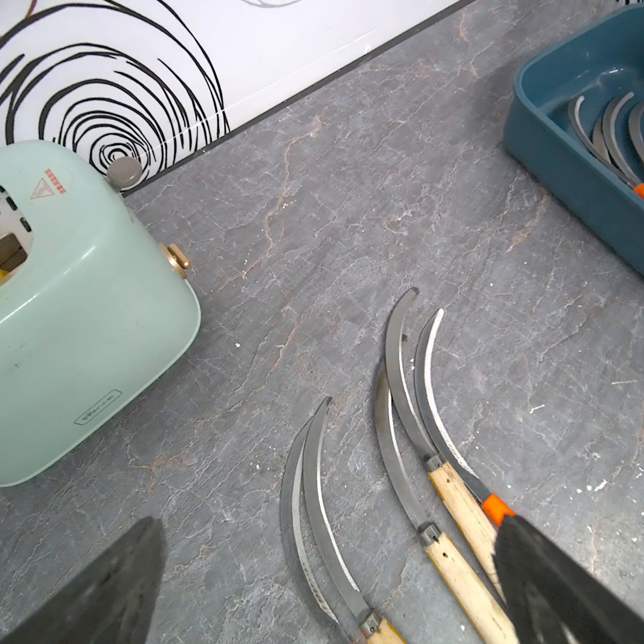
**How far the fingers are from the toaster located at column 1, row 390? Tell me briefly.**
About 243 mm.

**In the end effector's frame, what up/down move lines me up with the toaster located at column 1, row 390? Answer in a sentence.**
It's 48 mm down.

